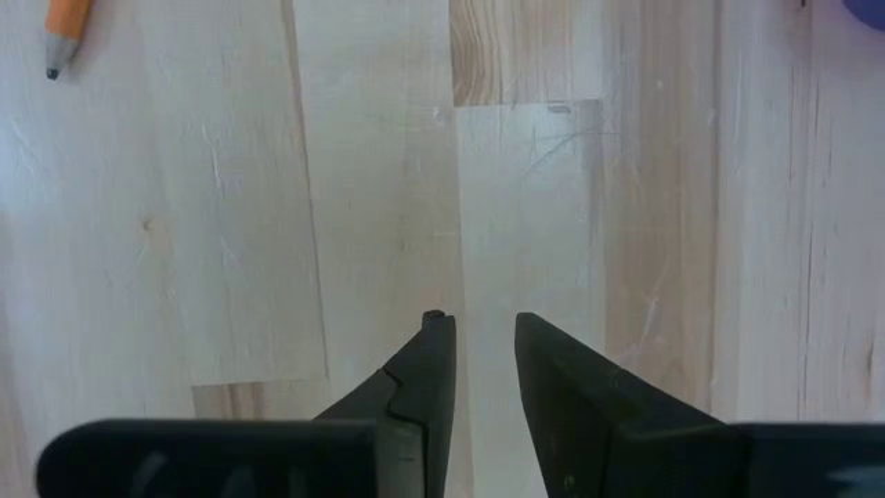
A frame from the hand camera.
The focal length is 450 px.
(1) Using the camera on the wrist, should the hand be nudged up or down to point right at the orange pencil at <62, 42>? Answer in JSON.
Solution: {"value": "up"}
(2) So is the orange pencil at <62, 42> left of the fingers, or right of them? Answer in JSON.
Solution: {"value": "left"}
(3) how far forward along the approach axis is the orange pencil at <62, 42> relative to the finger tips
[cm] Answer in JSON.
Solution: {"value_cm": 3.9}
